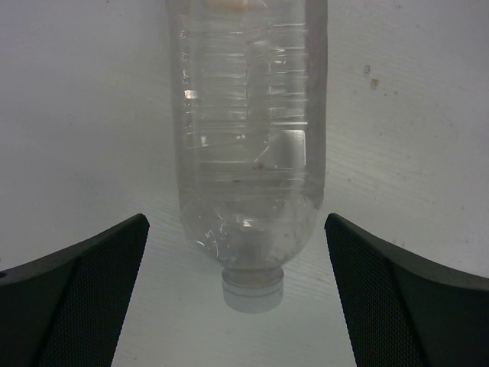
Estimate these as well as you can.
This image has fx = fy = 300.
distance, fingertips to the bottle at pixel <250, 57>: 0.131 meters
